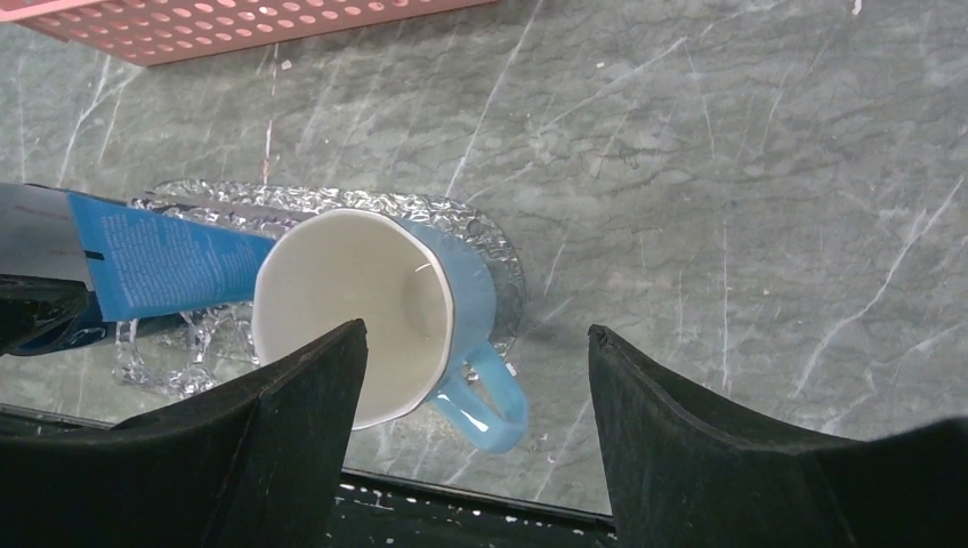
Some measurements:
(1) With y pointing up, when moving the mouse from the light-blue handle at (x=495, y=430) to the white mug at (x=364, y=265), is the vertical offset positive or negative?
Solution: positive
(2) If a level laser beam moves upward across the image from its bottom, which of the light-blue handle at (x=495, y=430) or the white mug at (x=364, y=265) does it cross first?
Solution: the light-blue handle
